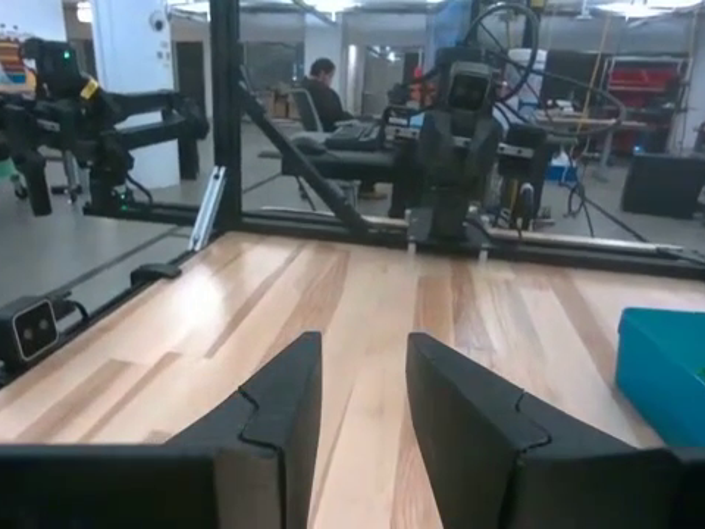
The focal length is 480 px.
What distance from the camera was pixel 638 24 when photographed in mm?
3939

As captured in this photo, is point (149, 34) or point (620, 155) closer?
point (149, 34)

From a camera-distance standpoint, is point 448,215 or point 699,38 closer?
point 448,215

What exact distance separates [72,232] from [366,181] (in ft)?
9.31

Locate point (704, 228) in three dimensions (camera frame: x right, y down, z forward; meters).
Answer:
(2.793, -0.286, 3.956)

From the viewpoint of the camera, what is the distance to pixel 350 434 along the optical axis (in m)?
0.35

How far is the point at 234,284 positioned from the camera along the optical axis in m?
0.59

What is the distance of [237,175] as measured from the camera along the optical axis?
769 millimetres

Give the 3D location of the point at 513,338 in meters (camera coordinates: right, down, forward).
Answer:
(0.168, 0.078, 0.511)

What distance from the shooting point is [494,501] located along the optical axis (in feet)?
0.22

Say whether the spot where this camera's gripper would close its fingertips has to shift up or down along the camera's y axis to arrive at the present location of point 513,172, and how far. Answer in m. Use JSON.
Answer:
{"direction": "up", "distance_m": 0.128}

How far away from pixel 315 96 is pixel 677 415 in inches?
125.67

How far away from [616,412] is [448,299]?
22.8cm

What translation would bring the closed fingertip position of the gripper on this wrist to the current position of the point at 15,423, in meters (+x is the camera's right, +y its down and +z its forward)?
(-0.251, 0.098, 0.221)

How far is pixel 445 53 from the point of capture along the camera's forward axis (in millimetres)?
592

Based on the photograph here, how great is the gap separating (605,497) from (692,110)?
4957 millimetres

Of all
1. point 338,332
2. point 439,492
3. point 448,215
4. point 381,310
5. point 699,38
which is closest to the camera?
point 439,492

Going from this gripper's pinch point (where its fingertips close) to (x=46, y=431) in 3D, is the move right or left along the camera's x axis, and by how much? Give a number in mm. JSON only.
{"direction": "left", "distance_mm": 224}

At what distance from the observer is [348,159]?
1.22m

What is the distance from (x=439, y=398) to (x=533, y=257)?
2.302 feet

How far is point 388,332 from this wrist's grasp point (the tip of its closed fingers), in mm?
397

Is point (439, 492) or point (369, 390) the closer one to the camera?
point (439, 492)

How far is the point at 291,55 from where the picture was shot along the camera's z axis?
10.727 feet

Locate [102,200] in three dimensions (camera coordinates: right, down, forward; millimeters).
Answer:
(-450, -115, 823)

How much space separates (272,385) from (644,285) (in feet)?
2.39

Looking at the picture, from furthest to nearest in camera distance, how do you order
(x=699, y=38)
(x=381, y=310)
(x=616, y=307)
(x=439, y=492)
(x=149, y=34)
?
(x=699, y=38), (x=149, y=34), (x=616, y=307), (x=381, y=310), (x=439, y=492)

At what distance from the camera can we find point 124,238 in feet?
10.40
